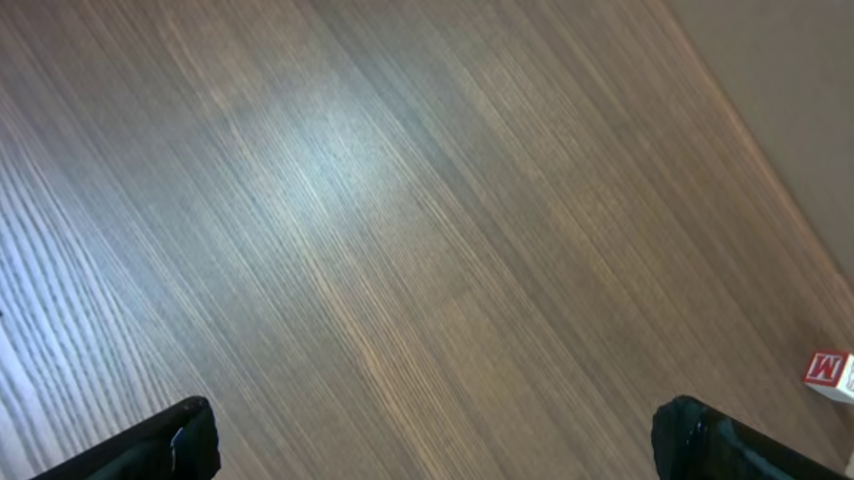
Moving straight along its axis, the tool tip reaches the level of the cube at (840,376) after 21 centimeters.
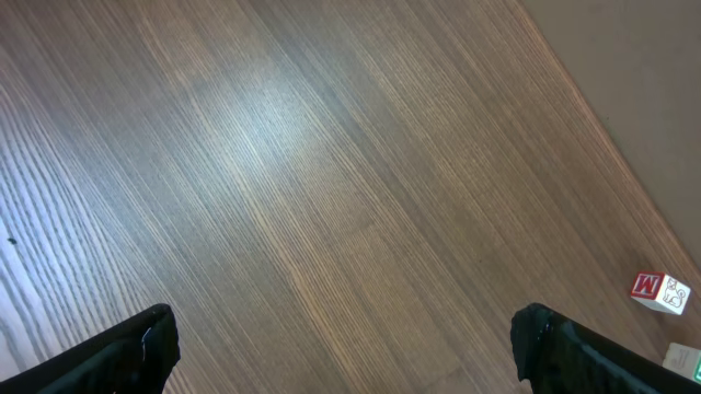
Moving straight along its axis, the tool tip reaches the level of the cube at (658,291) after 20 centimeters.
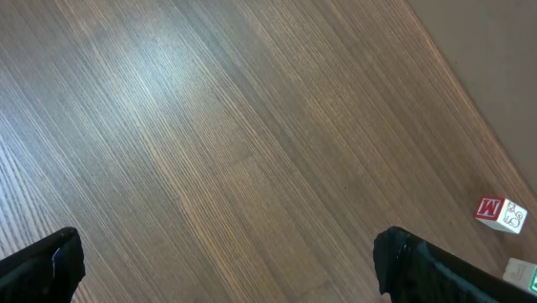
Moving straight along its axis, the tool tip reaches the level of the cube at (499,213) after 20 centimeters.
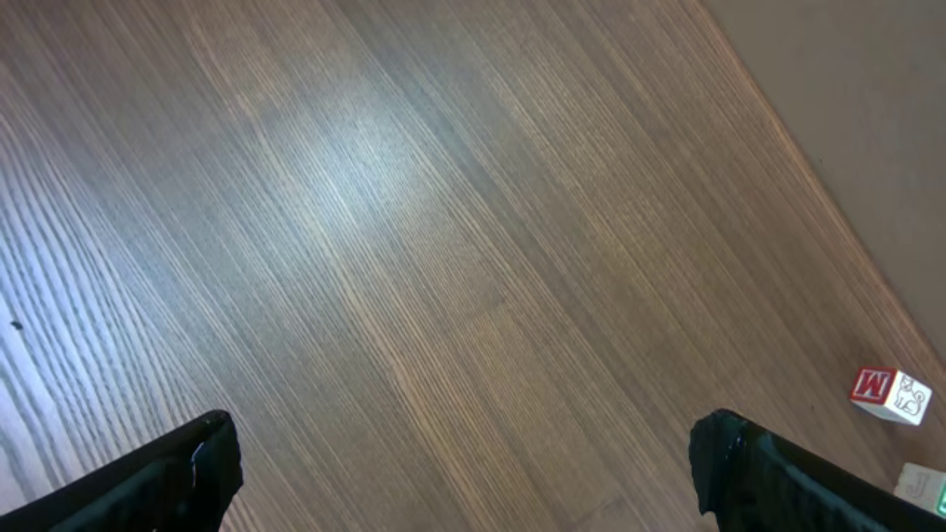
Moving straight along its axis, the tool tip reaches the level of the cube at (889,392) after 20 centimeters.
